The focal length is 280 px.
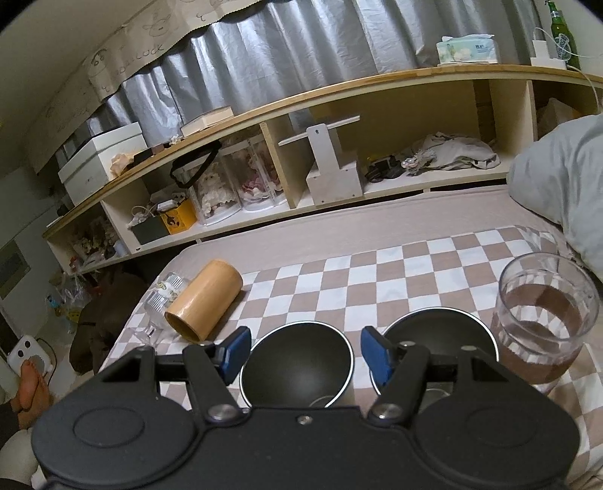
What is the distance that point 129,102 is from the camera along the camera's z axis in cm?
86.5

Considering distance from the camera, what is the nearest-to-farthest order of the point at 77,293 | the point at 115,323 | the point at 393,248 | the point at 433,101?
the point at 393,248
the point at 115,323
the point at 433,101
the point at 77,293

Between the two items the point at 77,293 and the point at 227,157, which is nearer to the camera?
the point at 227,157

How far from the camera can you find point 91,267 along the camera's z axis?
3.500 ft

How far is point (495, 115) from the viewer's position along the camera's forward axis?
2.193 feet

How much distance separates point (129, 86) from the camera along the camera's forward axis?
0.821 meters

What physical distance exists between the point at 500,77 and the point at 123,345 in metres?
1.001

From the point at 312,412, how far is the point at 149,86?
1.273m

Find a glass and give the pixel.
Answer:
(547, 317)

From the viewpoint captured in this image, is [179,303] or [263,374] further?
[179,303]

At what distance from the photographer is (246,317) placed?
0.401 meters

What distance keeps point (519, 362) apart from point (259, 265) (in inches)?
20.52

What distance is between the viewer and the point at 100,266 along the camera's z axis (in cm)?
103.0

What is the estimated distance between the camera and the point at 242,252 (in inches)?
26.43

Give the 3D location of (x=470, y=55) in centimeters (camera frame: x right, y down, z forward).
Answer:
(43.4, -54.8, 49.9)

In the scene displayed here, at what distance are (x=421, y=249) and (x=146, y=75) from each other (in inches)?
47.20

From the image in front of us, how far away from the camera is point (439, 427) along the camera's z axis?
0.046 metres

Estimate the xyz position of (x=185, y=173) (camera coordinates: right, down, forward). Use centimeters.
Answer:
(-38.2, -27.5, 78.9)

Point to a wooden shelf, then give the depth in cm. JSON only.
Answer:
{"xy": [339, 94], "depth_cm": 55.1}
